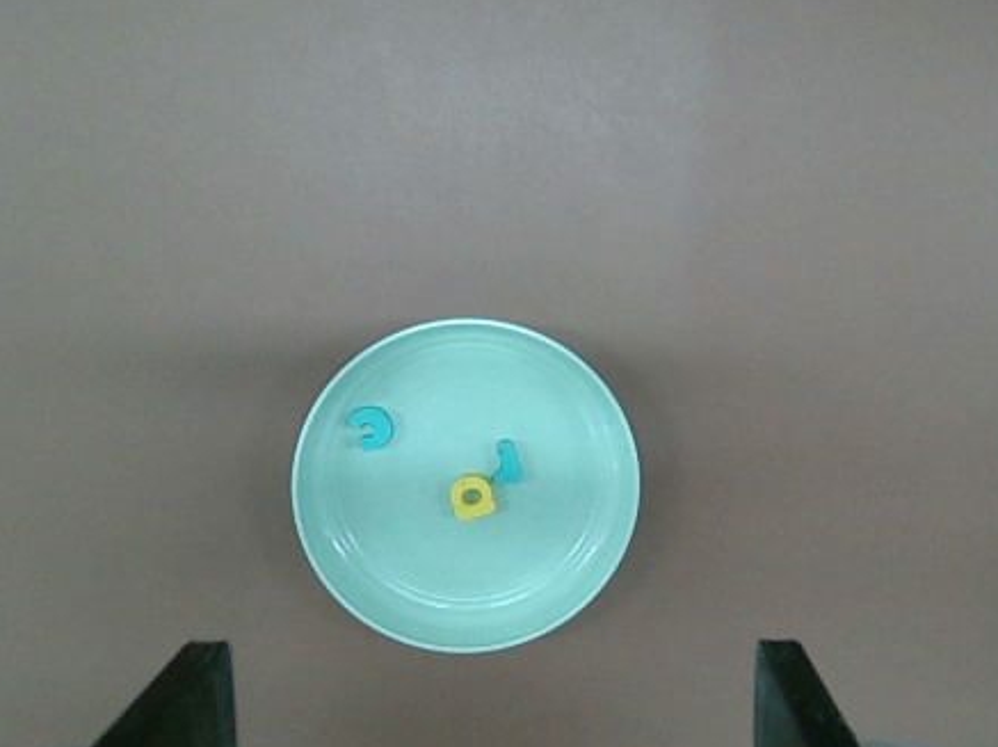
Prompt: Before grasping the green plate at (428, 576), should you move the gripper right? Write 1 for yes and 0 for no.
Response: 0

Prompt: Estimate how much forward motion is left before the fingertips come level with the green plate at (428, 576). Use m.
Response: About 0.357 m.

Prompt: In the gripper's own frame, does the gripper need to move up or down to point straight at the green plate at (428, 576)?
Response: Down.

